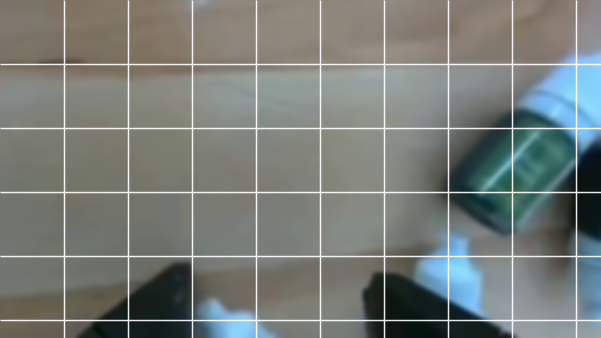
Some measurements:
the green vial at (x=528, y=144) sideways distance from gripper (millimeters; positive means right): +51
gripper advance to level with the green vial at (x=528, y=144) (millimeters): 7
